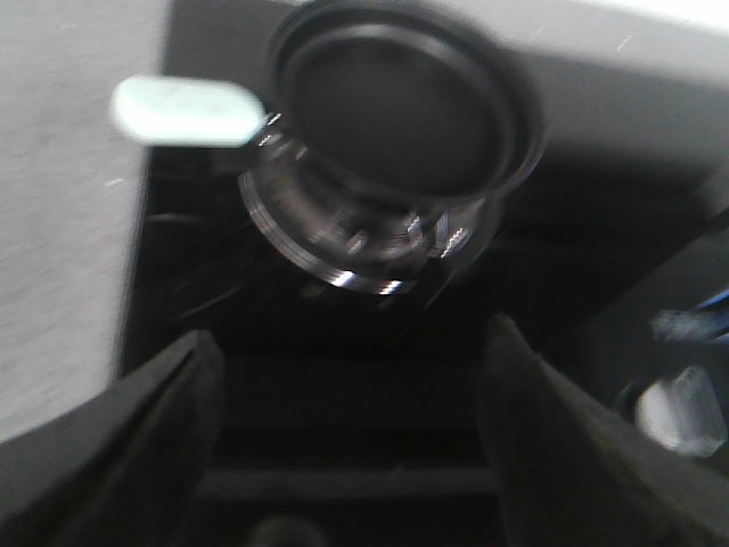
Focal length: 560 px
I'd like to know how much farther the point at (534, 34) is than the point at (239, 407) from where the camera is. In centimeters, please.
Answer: 22.7
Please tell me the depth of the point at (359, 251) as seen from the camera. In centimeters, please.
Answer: 34.8
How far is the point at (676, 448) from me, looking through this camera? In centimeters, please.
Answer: 32.2
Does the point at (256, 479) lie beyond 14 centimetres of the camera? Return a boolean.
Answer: True
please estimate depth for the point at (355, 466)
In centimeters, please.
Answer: 29.7
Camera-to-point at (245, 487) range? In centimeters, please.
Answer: 28.1
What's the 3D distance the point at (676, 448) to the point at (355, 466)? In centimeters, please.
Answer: 18.4
